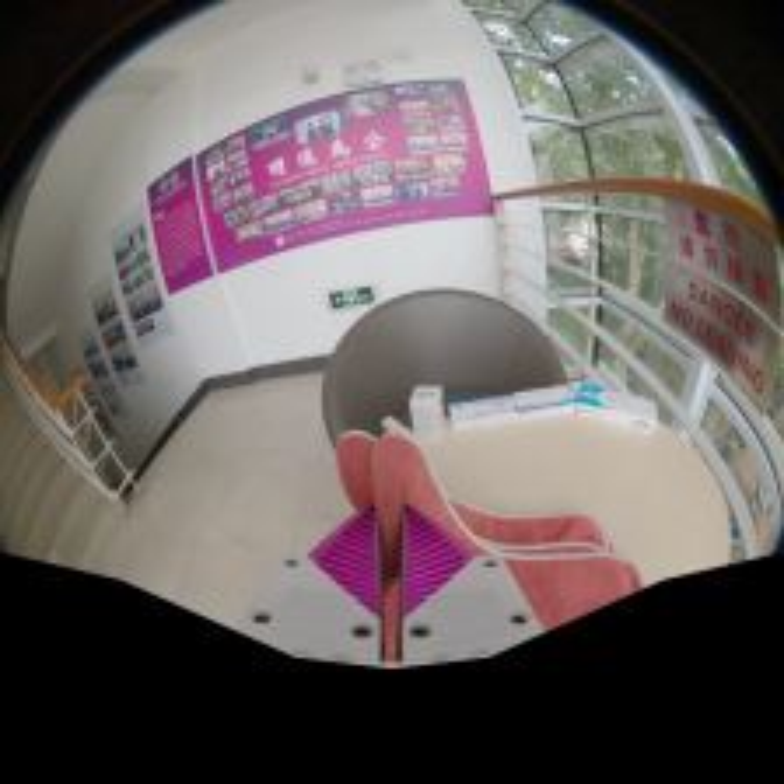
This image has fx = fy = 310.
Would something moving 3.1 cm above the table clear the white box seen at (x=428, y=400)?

no

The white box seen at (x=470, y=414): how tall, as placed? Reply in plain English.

Its top is 1.8 cm up.

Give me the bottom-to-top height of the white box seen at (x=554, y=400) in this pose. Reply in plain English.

Its top is 1.9 cm up.

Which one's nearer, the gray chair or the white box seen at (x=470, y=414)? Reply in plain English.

The white box is in front.

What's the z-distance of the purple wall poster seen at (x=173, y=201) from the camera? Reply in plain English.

Roughly 170.3 cm from the viewpoint.

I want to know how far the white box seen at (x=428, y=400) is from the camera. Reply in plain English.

Depth: 45.3 cm.

